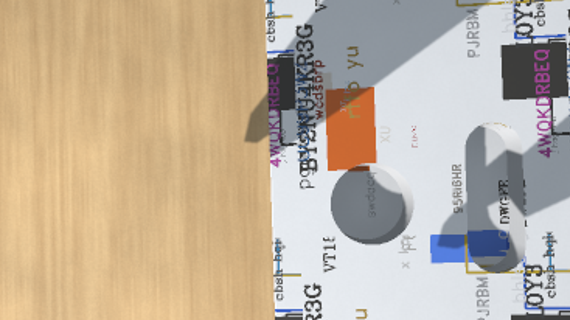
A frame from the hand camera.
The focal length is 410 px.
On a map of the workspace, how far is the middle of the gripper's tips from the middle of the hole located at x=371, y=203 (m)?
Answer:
0.06
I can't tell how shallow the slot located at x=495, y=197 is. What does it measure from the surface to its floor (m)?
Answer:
0.01
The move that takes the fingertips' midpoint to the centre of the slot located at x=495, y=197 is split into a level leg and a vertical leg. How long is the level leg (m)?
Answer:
0.09
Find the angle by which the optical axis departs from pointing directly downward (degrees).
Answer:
5
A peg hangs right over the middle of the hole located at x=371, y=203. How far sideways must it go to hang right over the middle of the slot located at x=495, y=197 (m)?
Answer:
0.04
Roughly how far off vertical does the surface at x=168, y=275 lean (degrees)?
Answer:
90
